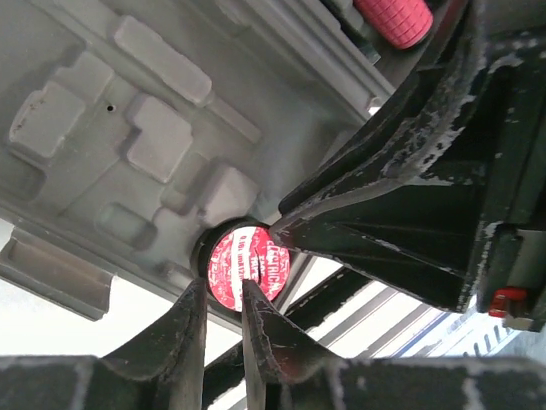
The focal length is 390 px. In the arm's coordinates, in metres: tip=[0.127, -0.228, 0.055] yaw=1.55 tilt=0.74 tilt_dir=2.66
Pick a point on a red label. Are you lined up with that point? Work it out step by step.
Red label: pixel (247, 254)
Where the gripper would land, going straight down: (198, 268)
Offset right in the picture ≈ 0.022 m
Offset up in the picture ≈ 0.004 m
Picture right, in the arm's axes = (cos(yaw), sin(yaw)) = (cos(1.55), sin(1.55)) = (0.021, 1.000)
Picture up, in the arm's axes = (-sin(yaw), cos(yaw)) = (-1.000, 0.021)
Move = offset right × picture right + offset up × picture up = 0.022 × (0.021, 1.000) + 0.004 × (-1.000, 0.021) = (-0.004, 0.022) m
Target = tip + move = (0.127, -0.228) + (-0.004, 0.022) = (0.123, -0.206) m
Distance to move = √((-0.004)² + 0.022²) = 0.022 m
Lined up (within 0.02 m)? 0.022 ≥ 0.02, so no
